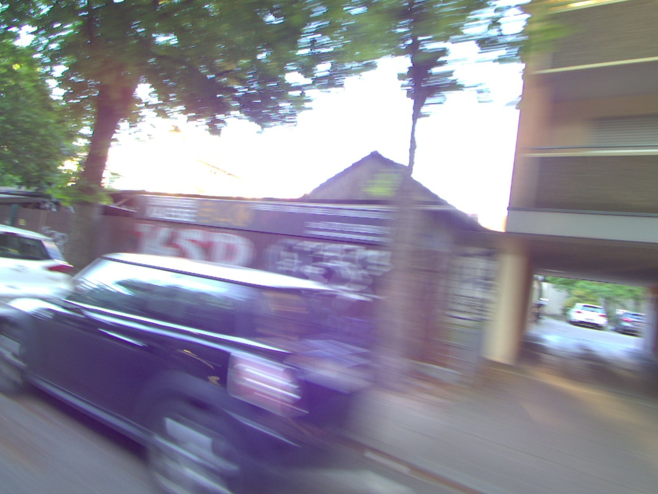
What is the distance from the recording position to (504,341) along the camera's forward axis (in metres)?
8.36

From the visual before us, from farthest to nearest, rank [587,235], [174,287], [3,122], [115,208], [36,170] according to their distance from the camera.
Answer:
1. [115,208]
2. [36,170]
3. [3,122]
4. [587,235]
5. [174,287]

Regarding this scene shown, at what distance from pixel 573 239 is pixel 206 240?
24.0 feet

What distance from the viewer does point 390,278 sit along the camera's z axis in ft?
17.8

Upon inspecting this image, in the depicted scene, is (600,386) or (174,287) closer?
(174,287)

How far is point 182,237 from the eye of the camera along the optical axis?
358 inches

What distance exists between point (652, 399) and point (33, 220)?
1624 centimetres

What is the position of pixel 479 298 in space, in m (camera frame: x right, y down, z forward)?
(3.24, 1.07, 8.86)

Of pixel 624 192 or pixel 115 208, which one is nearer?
pixel 624 192

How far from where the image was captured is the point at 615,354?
529 inches

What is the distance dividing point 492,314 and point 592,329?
21606 mm

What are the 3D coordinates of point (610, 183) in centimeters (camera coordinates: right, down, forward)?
(498, -107, 742)

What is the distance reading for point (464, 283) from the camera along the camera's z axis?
9.02 metres

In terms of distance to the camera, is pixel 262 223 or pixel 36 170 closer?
pixel 262 223

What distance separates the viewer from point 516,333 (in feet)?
34.0

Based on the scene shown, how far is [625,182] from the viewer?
7.32 metres

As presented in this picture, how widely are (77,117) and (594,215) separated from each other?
12039 mm

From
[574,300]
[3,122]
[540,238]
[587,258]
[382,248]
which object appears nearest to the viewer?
[382,248]

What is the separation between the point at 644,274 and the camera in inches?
479

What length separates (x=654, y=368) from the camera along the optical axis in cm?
1121

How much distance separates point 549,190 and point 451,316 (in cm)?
314

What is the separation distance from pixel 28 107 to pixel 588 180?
15503 millimetres

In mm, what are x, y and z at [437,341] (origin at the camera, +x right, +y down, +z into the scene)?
(1606, 1358, 6075)
